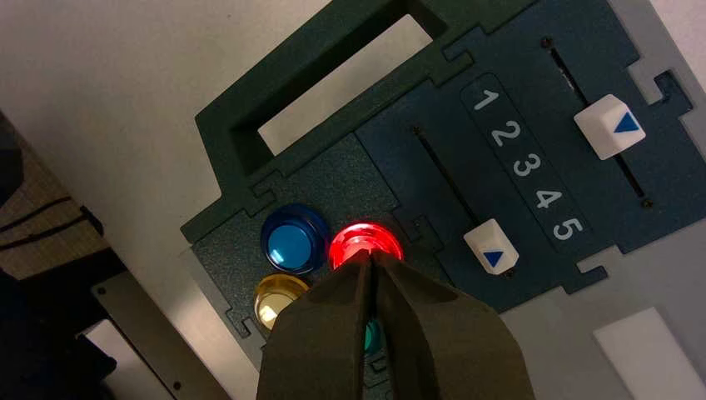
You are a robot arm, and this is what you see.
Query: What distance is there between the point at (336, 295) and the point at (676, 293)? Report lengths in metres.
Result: Roughly 0.135 m.
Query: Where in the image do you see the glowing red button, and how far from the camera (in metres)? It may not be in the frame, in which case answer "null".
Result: (360, 242), 0.148 m
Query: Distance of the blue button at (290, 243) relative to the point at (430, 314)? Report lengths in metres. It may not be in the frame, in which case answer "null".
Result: Approximately 0.085 m.
